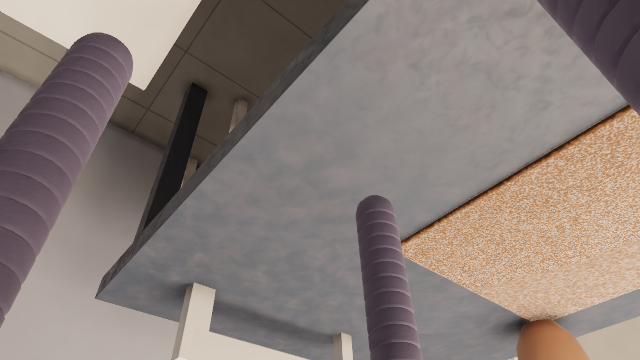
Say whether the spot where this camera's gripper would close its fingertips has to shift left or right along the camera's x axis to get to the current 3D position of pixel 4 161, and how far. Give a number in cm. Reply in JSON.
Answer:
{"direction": "left", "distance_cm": 6.3}

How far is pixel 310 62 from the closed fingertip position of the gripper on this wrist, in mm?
425

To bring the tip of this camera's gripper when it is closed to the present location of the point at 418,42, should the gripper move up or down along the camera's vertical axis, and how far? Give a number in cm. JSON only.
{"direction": "up", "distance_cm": 14.2}

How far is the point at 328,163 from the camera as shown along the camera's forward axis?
0.679 meters

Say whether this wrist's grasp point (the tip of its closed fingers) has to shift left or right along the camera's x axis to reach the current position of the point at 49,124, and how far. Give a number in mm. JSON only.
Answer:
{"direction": "left", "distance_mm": 60}

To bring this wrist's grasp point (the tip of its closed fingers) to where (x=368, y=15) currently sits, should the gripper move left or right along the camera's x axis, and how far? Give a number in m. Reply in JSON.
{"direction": "right", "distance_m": 0.058}

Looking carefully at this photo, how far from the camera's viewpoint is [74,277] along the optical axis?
1182 mm

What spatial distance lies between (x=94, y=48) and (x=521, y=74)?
57.4 centimetres

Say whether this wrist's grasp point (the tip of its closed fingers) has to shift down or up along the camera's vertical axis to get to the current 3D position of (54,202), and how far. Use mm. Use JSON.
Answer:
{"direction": "down", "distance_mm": 38}

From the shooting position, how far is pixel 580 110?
0.611 m

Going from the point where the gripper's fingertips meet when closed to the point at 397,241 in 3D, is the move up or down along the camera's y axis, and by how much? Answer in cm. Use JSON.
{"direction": "down", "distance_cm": 5.8}

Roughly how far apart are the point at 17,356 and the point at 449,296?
1.068 meters

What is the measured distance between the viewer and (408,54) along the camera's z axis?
0.537 metres

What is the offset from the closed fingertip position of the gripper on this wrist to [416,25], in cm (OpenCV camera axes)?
(11.8, -15.7, 37.2)

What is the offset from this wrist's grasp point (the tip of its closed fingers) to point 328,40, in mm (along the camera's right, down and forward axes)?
(10, -145, 391)

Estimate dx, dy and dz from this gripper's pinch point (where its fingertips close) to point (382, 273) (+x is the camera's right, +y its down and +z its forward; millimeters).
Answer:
(21, 68, 11)

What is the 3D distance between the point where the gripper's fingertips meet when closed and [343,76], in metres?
0.437

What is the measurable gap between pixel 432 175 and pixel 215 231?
1.395 feet

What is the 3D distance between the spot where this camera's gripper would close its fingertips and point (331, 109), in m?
0.468

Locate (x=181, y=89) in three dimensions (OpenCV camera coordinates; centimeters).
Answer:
(-49.1, -32.1, 146.0)
